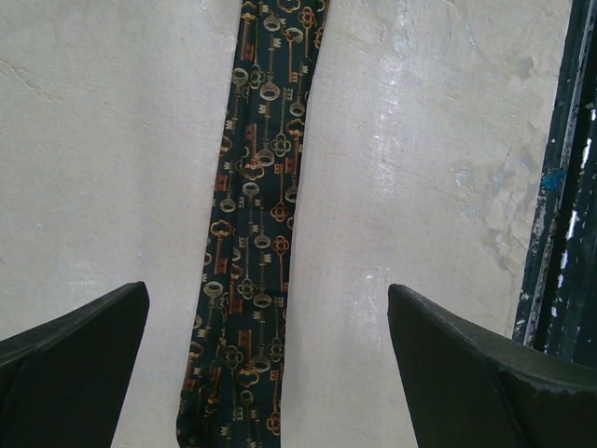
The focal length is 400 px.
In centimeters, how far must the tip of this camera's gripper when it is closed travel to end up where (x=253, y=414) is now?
9.1

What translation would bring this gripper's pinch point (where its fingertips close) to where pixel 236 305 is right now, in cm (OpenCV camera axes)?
(-2.3, 2.1, 7.7)

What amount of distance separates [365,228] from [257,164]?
0.076 meters

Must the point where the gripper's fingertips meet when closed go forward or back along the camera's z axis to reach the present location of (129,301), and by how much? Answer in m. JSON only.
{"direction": "back", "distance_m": 0.019}

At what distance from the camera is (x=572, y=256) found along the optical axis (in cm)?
26.3

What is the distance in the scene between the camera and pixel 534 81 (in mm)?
250

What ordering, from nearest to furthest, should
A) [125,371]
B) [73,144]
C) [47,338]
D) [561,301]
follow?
[47,338] → [125,371] → [73,144] → [561,301]

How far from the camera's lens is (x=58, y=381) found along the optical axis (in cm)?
8.8

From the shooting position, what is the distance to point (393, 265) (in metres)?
0.250

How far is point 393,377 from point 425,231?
9.5 cm

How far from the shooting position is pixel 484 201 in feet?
0.833

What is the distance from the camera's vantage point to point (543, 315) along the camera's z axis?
0.874 ft

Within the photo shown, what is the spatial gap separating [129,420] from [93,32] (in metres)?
0.224

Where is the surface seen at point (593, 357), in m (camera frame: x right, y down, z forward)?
(0.196, 0.088, 0.271)

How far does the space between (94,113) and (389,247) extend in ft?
0.614

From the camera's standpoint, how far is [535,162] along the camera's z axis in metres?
0.256

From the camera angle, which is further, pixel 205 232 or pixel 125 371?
pixel 205 232

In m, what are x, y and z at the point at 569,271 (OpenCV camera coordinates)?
(0.175, 0.030, 0.263)

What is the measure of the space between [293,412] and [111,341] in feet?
0.551

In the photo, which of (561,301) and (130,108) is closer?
(130,108)

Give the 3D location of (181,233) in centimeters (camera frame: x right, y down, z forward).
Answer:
(-6.8, 0.6, 23.1)

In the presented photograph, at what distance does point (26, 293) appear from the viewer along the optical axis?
223 millimetres

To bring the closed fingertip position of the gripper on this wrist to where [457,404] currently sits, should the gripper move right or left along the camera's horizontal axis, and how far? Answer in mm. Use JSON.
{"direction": "right", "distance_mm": 48}

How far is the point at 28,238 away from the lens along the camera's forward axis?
0.220m

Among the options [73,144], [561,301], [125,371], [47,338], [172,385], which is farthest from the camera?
[561,301]

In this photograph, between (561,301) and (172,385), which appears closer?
(172,385)

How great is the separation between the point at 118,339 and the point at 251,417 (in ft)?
0.350
